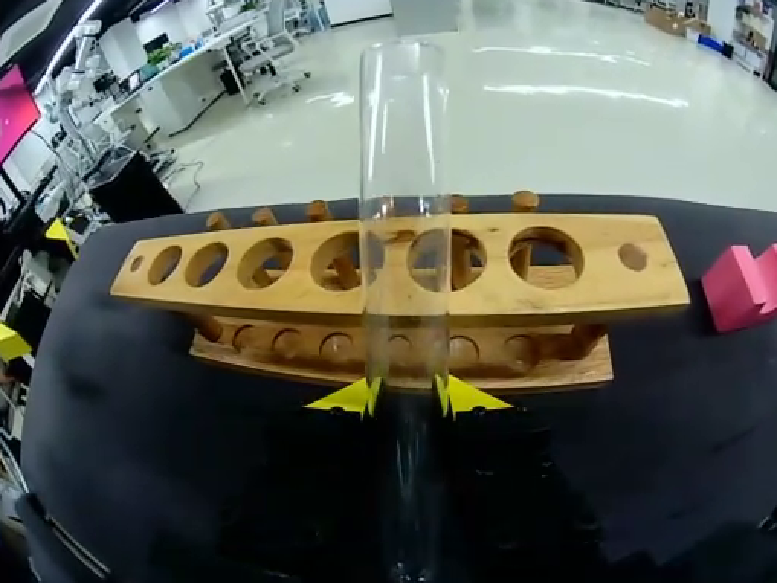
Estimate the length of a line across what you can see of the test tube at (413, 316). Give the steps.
Actual size ≈ 2.2 cm
Edge pixels: (364, 316), (446, 316)
Size in pixels = 446 - 364 = 82 px
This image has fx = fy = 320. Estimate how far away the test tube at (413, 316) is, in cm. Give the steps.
Distance = focal length * actual size / size in pixels = 320 * 2.2 / 82 = 8.6 cm
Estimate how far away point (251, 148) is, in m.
1.920
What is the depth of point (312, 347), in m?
0.157
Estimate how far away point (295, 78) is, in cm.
249.6
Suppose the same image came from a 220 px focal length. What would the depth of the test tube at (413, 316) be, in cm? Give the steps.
Distance = focal length * actual size / size in pixels = 220 * 2.2 / 82 = 5.9 cm
